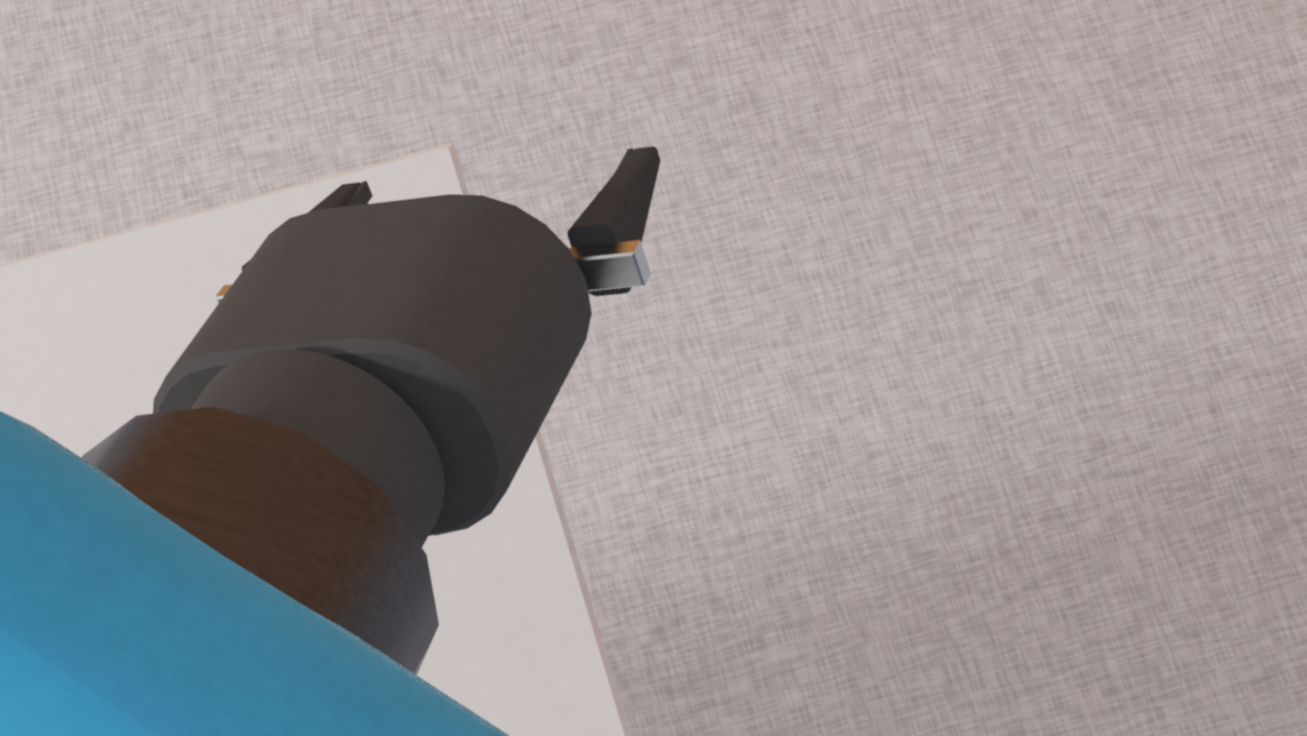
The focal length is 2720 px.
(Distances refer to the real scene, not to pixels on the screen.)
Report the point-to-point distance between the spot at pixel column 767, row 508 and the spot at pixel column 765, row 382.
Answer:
about 0.08 m
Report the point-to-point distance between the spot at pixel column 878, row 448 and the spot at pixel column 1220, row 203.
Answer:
about 0.26 m
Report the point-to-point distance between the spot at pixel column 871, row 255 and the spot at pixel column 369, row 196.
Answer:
about 0.94 m
